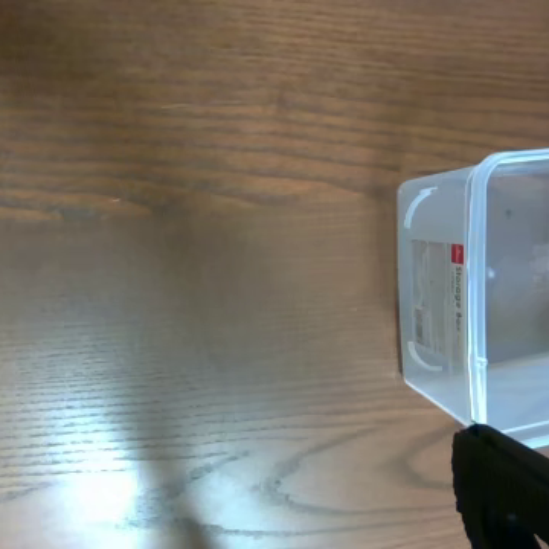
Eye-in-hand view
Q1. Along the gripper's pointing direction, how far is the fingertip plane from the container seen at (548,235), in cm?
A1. 31.7cm

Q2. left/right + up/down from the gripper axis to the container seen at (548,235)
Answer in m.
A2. 0.281m to the right, then 0.080m down

